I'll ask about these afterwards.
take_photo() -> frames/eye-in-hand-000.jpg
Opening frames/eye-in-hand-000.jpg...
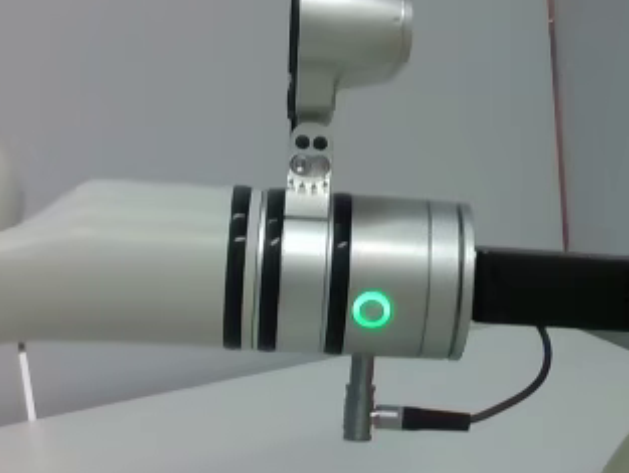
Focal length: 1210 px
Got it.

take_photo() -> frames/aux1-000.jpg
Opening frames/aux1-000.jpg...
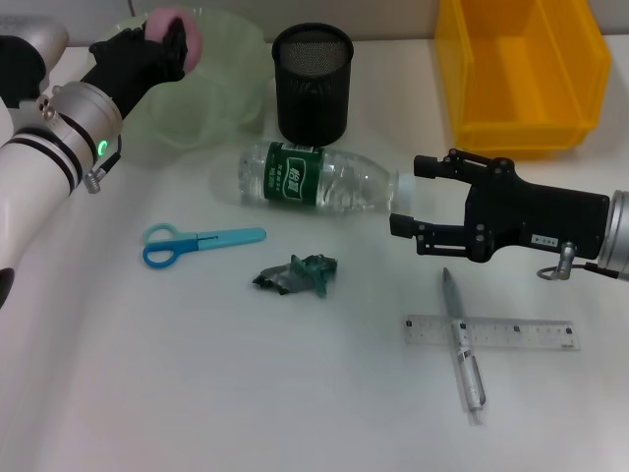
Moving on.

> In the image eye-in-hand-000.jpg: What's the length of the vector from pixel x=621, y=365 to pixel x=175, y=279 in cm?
approx. 48.4 centimeters
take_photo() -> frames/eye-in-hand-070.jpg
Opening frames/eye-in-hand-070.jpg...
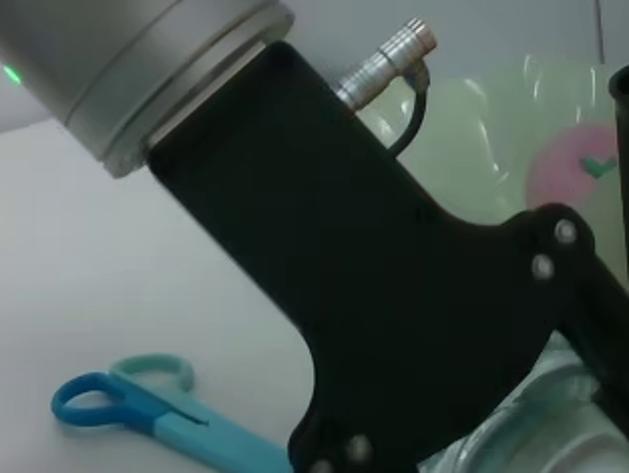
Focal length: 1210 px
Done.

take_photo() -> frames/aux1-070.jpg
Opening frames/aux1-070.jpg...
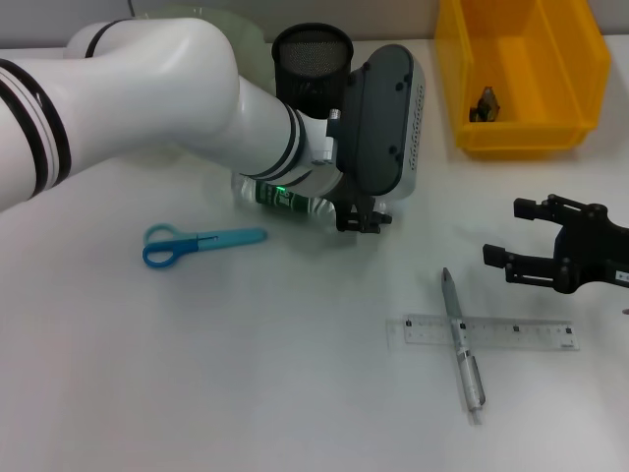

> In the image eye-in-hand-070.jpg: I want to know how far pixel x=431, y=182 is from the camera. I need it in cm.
approx. 60.0 centimeters
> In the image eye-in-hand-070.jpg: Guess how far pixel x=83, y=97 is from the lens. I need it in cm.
approx. 24.7 centimeters
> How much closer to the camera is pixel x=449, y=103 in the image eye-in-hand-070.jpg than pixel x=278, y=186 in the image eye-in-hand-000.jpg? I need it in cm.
25.2 centimeters
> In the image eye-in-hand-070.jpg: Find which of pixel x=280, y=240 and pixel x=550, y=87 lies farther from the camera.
pixel x=550, y=87
